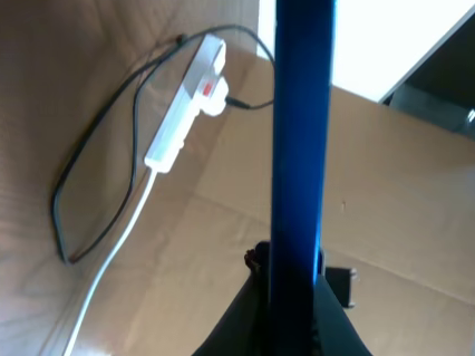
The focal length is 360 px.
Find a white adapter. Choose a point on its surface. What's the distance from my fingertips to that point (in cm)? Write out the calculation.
Where the fingertips would meet: pixel (288, 292), depth ≈ 9.5 cm
White adapter: pixel (203, 90), depth ≈ 49.4 cm
Forward = object depth - fingertip depth = 49.4 - 9.5 = 39.9 cm
Right of the fingertips ≈ -11.9 cm
Down from the fingertips ≈ -13.4 cm
Straight-line distance = √(forward² + right² + down²) = √(39.9² + (-11.9)² + (-13.4)²) = 43.7 cm
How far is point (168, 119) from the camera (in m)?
0.494
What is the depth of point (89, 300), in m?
0.500
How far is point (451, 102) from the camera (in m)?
1.089
